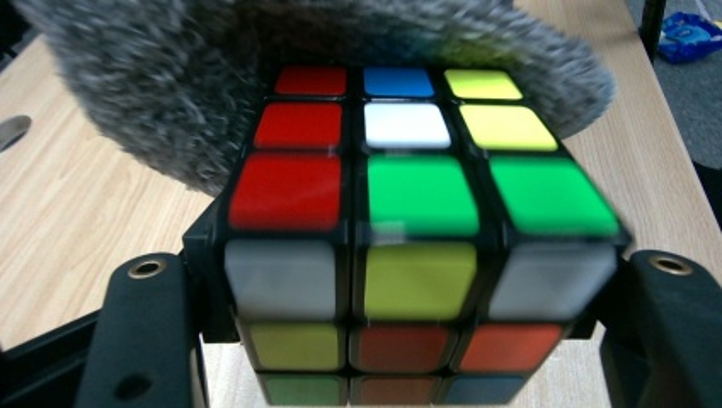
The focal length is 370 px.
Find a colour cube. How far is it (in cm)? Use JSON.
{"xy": [424, 237], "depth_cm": 5.6}
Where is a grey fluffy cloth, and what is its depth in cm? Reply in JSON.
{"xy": [166, 62], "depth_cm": 7.5}
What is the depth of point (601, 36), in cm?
25.7
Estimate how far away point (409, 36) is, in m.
0.082
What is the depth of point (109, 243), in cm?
23.8
